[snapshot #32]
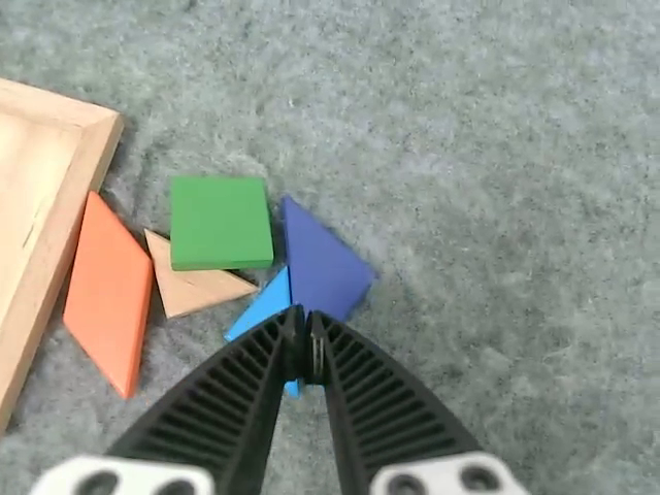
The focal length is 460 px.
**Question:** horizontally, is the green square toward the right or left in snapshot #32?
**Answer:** Left

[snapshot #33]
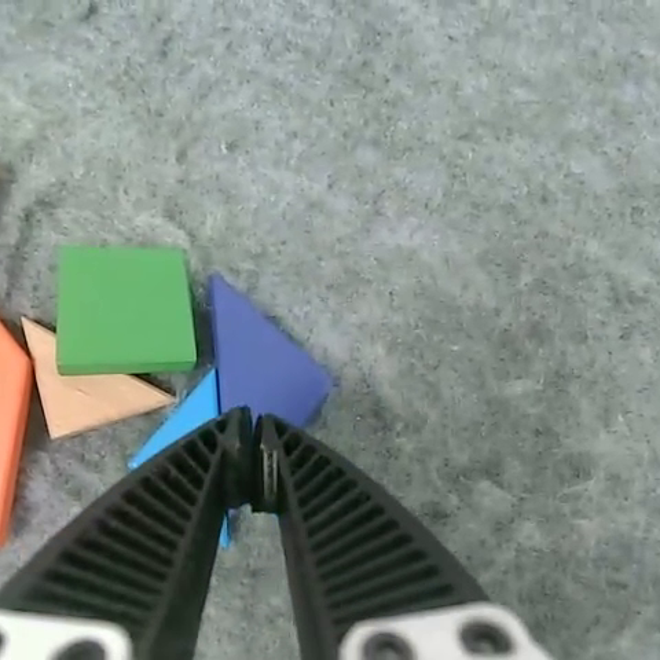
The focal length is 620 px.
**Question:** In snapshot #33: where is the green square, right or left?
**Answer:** Left

